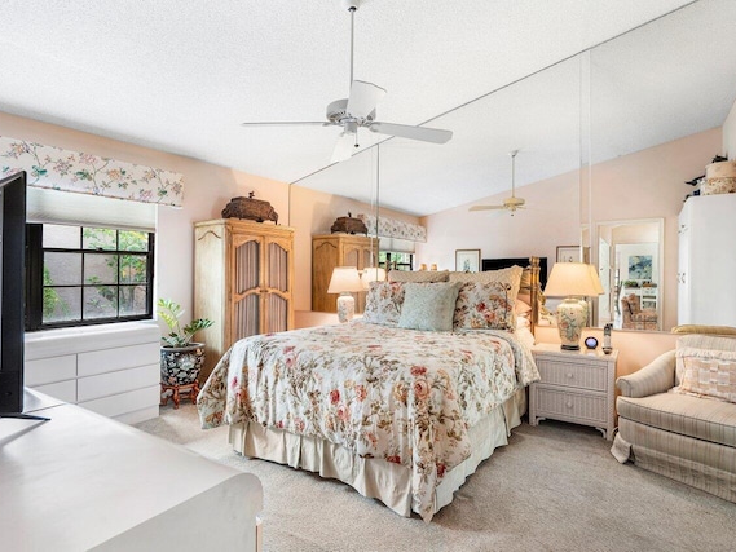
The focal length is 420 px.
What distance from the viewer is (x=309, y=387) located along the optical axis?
7.81 feet

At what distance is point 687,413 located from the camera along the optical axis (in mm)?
2328

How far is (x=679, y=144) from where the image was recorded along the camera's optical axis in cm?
305

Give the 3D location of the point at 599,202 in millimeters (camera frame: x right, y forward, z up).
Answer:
(1906, 3415, 607)

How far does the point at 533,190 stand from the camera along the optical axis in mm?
3698

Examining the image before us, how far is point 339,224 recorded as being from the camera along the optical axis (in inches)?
192

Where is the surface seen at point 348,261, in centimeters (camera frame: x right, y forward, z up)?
(-22, 478, 16)

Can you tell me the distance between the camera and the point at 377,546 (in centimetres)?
187

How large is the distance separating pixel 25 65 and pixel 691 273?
4.54 metres

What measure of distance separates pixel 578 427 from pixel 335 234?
3078mm

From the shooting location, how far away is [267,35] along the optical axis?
8.06ft

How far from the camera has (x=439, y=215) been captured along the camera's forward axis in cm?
415

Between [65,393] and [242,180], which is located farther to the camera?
[242,180]

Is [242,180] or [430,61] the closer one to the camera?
[430,61]

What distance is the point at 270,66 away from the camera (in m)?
2.76

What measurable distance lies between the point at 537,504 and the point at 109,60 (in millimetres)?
3499

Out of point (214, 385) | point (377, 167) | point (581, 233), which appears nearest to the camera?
point (214, 385)

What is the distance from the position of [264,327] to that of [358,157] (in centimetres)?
217

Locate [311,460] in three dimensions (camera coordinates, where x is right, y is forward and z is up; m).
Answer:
(-0.34, 2.47, -1.09)

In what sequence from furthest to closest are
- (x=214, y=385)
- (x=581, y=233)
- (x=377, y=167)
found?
(x=377, y=167)
(x=581, y=233)
(x=214, y=385)

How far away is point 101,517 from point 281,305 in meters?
4.13

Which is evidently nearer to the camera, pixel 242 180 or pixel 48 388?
pixel 48 388

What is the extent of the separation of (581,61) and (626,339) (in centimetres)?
230
